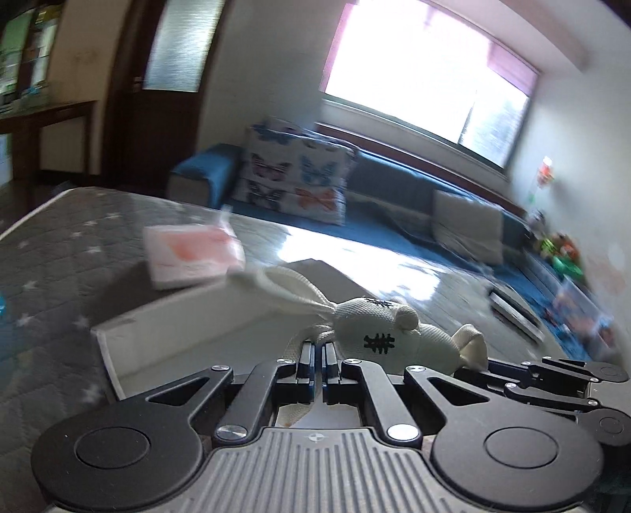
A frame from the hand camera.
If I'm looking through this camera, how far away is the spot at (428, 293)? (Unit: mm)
Somewhere near 538mm.

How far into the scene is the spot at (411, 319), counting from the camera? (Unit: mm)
That's 160mm.

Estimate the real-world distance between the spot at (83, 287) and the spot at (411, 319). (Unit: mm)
Straight line: 384mm.

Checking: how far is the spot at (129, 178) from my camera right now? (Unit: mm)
I'd say 1939mm.

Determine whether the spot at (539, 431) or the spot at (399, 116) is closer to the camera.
That would be the spot at (539, 431).

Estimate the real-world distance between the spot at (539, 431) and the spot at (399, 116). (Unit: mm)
About 2889mm, straight-line.

